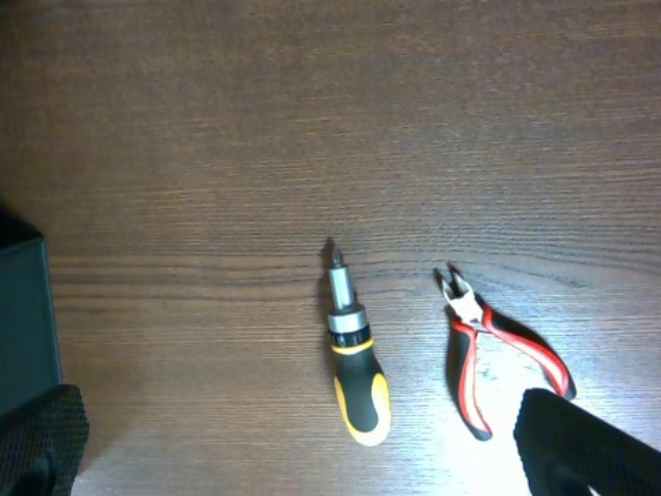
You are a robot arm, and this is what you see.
> what is distance of the point at x=434, y=418 to the camera
Reply in plain English.
From the lens, the point at x=434, y=418 is about 11.5 inches away.
> Estimate the camera's range to the point at x=271, y=272. Reply in plain English.
The depth of the point at x=271, y=272 is 10.5 inches.
> Depth of the point at x=79, y=250 from the viewer? Reply in plain English.
The camera depth at the point at x=79, y=250 is 10.2 inches.
